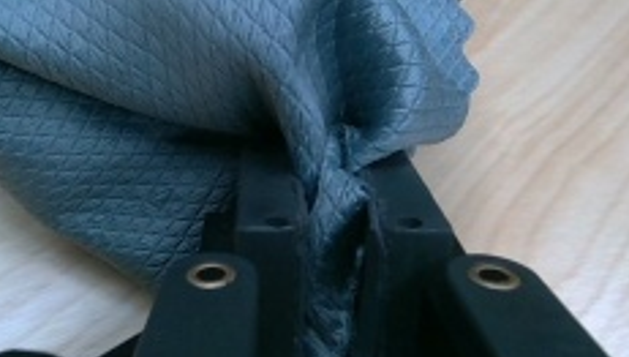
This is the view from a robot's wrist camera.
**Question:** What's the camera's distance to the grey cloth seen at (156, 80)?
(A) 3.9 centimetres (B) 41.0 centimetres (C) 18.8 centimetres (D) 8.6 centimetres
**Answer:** (D)

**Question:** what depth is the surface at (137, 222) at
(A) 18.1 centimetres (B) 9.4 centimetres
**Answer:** (B)

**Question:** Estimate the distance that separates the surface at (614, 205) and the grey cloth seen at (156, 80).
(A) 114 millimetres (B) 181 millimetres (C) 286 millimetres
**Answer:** (A)

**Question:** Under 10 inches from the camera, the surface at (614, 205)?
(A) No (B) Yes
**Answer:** (B)

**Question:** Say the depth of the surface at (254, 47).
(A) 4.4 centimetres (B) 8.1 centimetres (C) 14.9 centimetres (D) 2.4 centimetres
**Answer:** (B)

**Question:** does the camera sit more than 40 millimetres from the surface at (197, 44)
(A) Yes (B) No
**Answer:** (A)

